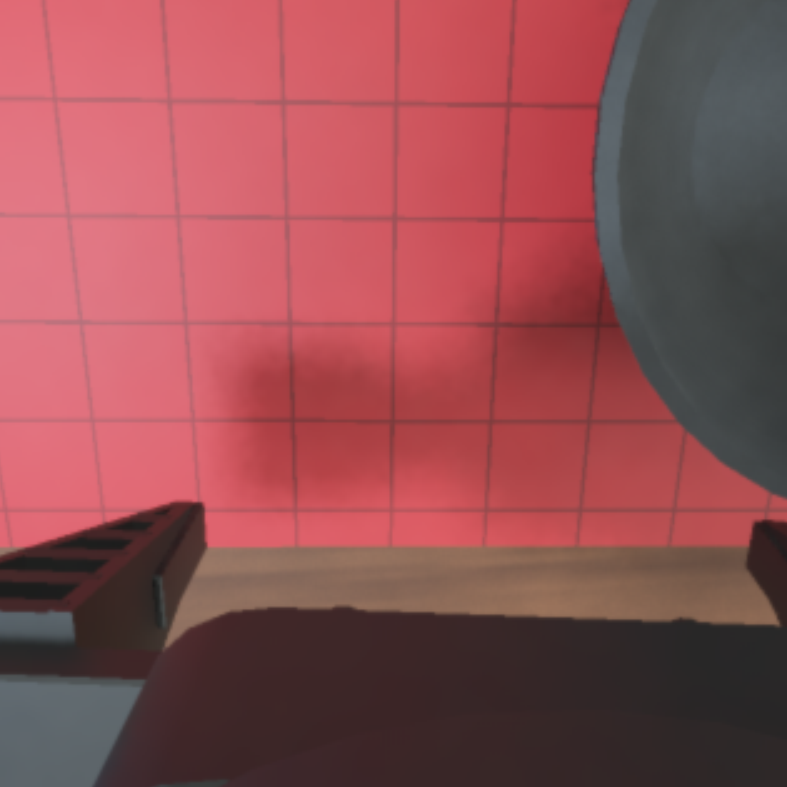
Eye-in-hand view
Fingertips to the spot at pixel (483, 276), what's the distance?
a: 0.049m
b: 0.030m
Answer: a: 0.049m
Does the ray from the fingers go within 0.01m of the spot at pixel (368, 418)?
a: Yes
b: No
Answer: b: No
